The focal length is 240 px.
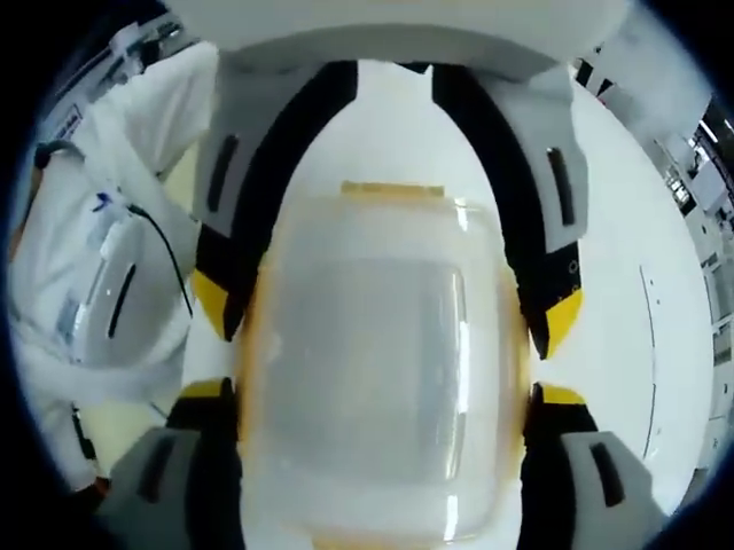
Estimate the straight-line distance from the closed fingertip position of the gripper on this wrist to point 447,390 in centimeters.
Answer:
6.3

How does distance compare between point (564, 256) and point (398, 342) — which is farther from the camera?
point (398, 342)

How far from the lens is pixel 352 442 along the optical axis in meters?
0.150

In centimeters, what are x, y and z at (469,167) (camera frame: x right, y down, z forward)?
(10.9, -13.5, 25.7)

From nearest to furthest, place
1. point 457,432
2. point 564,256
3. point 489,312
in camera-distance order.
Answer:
point 564,256 → point 457,432 → point 489,312

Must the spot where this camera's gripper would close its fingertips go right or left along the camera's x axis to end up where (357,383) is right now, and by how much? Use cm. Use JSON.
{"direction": "left", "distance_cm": 2.8}

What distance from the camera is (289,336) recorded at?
0.184 meters

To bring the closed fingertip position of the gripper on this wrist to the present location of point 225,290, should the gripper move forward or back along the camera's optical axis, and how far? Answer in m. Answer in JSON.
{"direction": "back", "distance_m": 0.042}

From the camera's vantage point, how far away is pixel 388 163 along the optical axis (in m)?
0.259

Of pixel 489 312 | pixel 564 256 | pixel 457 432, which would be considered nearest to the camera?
pixel 564 256

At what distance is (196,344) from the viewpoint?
17.8 centimetres

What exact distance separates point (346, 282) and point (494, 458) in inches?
7.79

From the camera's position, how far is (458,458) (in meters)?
0.142

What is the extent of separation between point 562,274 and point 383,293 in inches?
5.57

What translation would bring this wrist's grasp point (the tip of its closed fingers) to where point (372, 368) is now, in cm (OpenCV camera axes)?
(-1.7, 1.2, 4.6)

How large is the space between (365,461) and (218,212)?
7.21 inches

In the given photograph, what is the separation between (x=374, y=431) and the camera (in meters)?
0.154

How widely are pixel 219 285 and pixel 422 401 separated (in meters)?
0.154

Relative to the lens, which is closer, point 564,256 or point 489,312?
point 564,256

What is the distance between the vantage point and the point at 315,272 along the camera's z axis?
20.6cm

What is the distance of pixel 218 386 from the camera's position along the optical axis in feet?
0.260

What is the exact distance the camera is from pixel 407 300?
194mm

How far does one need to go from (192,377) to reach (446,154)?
0.379m

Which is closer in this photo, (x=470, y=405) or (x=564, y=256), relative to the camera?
(x=564, y=256)

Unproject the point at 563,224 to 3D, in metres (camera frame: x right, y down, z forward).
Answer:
(0.062, -0.018, 0.062)

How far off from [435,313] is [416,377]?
0.053 metres

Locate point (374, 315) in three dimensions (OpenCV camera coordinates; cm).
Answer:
(-0.4, 2.9, 19.0)
